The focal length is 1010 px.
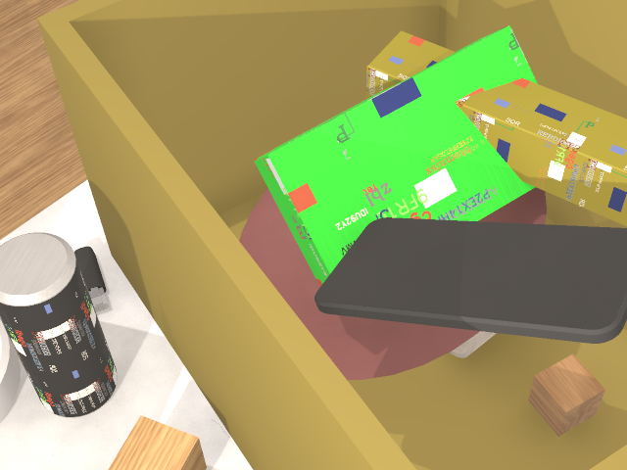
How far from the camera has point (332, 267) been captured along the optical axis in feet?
1.857

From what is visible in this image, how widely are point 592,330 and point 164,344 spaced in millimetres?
346

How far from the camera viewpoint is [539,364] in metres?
0.674

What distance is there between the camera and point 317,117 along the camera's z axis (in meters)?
0.759

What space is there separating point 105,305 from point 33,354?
0.371ft

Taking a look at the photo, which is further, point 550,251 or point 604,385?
point 604,385

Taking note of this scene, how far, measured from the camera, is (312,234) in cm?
56.3

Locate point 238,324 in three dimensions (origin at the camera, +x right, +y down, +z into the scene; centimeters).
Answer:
(-3.6, 4.3, 48.7)

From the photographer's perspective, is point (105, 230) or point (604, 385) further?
point (105, 230)

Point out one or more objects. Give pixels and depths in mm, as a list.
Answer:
- box (398, 156): 577 mm
- block (565, 395): 624 mm

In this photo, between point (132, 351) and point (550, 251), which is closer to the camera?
point (550, 251)

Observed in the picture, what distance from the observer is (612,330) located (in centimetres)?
43.8

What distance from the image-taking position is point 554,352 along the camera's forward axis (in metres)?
0.680

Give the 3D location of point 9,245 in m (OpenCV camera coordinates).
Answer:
(-0.176, 0.006, 0.588)

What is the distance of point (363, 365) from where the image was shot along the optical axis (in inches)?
23.91

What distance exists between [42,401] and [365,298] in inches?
10.41

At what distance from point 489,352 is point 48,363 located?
28.7 cm

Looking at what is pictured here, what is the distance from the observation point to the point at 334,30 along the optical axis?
70.7 centimetres
